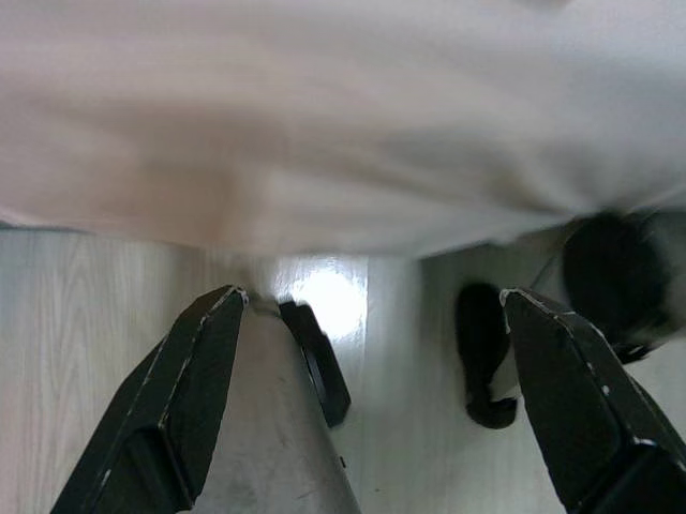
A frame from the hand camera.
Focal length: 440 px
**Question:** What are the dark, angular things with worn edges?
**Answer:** Gripper fingers

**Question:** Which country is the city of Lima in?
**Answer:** Lima is in Peru.

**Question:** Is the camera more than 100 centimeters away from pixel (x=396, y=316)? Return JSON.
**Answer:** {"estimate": false}

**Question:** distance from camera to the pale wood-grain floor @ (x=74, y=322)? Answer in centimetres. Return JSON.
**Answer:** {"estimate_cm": 51.0}

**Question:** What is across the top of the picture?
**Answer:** Pale, blurry fabric

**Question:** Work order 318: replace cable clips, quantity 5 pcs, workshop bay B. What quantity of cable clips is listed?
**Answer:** 5 pcs

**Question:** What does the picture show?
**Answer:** Two dark gripper fingers point towards pale fabric above a light wood-grain floor, with dark shapes at the right.

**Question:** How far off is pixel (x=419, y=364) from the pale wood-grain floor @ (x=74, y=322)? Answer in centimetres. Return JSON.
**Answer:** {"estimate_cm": 42.7}

